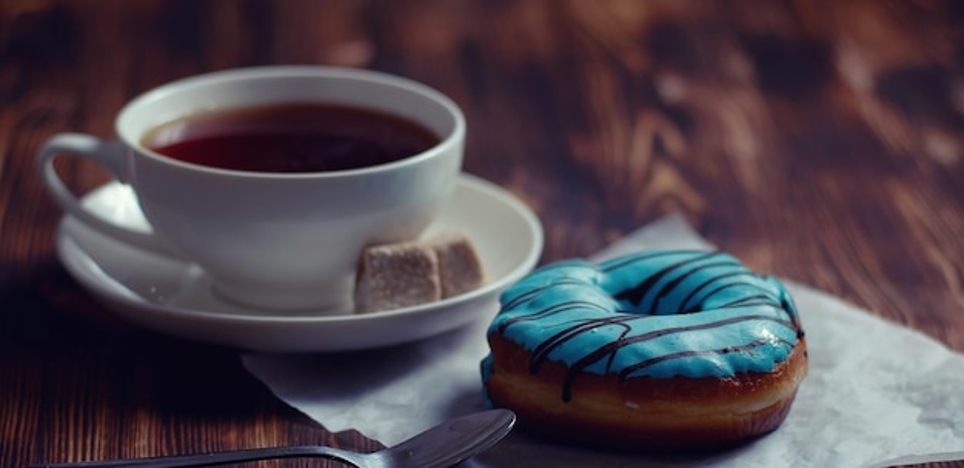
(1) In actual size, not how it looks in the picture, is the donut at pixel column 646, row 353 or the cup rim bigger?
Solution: cup rim
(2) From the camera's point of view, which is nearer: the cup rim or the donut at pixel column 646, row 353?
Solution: donut
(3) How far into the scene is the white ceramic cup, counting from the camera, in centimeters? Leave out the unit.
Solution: 58.0
